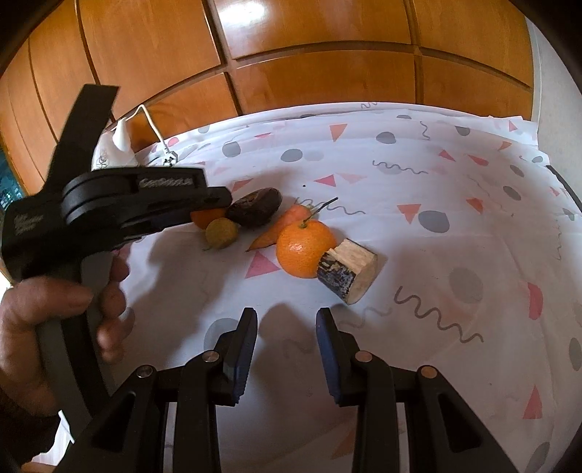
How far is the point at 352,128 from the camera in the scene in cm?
26.3

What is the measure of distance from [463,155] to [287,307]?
0.315m

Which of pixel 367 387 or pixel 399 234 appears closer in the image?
pixel 367 387

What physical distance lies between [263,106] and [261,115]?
0.038 m

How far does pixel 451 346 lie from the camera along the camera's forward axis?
0.092 m

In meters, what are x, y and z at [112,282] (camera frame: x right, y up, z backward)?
(-0.096, -0.016, -0.096)

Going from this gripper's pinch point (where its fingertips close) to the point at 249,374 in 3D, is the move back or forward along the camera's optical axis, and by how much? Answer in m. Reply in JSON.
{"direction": "back", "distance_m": 0.020}

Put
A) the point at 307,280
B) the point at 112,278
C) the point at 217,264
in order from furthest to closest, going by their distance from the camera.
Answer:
the point at 217,264 > the point at 307,280 > the point at 112,278

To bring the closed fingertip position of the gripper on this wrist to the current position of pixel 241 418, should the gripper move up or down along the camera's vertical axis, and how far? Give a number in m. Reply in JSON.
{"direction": "down", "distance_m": 0.049}

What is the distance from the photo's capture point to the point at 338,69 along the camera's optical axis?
1.020 feet

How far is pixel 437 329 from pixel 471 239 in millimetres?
91

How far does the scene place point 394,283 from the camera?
13.0 centimetres

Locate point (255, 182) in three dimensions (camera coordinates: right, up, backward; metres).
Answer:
(-0.035, 0.082, -0.250)

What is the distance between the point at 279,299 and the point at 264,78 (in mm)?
433

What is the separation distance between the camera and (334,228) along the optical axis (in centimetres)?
17.4

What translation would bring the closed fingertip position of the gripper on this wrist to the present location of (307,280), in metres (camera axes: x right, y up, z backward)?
(0.013, 0.019, -0.016)

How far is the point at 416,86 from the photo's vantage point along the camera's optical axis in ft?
0.966

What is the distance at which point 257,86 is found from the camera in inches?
14.15

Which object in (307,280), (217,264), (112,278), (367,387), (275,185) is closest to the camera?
(367,387)

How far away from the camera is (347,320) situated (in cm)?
12.1

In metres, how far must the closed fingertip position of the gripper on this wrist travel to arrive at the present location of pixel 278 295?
0.017

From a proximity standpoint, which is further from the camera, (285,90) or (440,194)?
(285,90)

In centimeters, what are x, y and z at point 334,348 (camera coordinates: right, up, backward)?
(1.9, -3.8, -8.3)

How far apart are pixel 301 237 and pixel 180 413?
11.0 cm

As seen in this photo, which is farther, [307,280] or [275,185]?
[275,185]

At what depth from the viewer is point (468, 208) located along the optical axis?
15.8cm

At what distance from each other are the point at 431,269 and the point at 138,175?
7.07 inches
